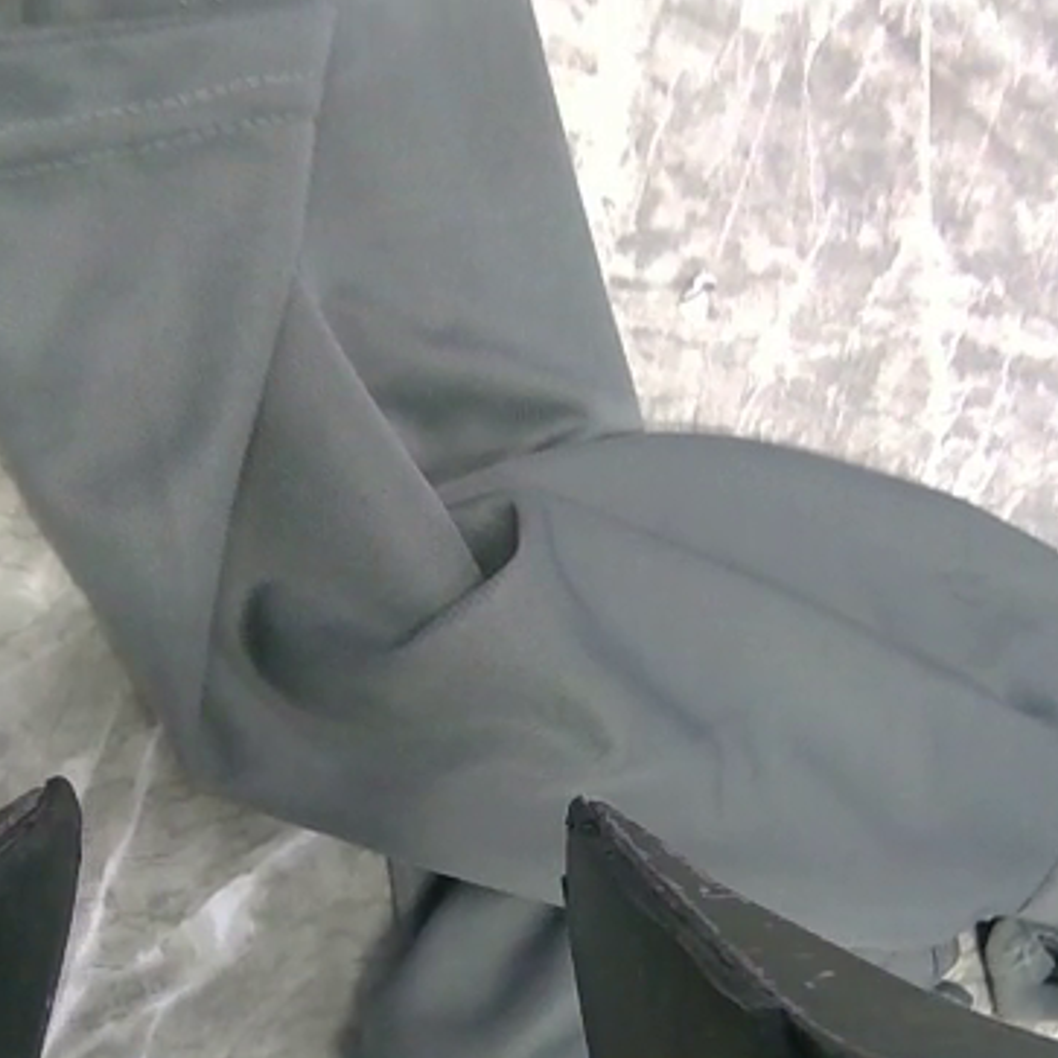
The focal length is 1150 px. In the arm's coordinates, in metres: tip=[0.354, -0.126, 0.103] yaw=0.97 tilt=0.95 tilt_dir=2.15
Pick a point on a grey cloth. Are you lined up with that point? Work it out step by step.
Grey cloth: pixel (246, 237)
Spot straight below the gripper: (126, 759)
Error right in the image ~ 0.022 m
Error up in the image ~ 0.106 m
Image right, in the arm's axes = (cos(yaw), sin(yaw)) = (cos(0.97), sin(0.97)) = (0.565, 0.825)
Image up, in the arm's axes = (-sin(yaw), cos(yaw)) = (-0.825, 0.565)
Move = error right * image right + error up * image up = 0.022 * (0.565, 0.825) + 0.106 * (-0.825, 0.565) = (-0.075, 0.078) m
New position = tip + move = (0.354, -0.126) + (-0.075, 0.078) = (0.279, -0.048) m
Length of the move = sqrt((-0.075)**2 + 0.078**2) = 0.108 m
Lined up (within 0.02 m)? 0.108 >= 0.02, so no
